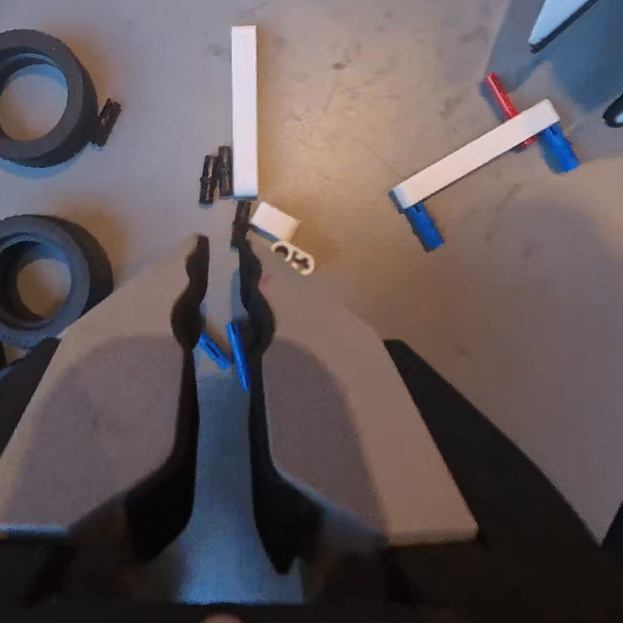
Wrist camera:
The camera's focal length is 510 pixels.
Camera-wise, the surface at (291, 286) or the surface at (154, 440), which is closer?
the surface at (154, 440)

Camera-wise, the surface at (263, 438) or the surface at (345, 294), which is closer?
the surface at (263, 438)

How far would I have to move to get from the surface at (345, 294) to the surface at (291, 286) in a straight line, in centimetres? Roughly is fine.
7 cm

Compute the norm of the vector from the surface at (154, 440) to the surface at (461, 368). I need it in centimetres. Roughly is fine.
13 cm

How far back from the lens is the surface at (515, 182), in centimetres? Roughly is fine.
18 cm

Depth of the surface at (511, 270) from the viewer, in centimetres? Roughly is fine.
19 cm

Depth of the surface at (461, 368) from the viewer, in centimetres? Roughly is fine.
19 cm

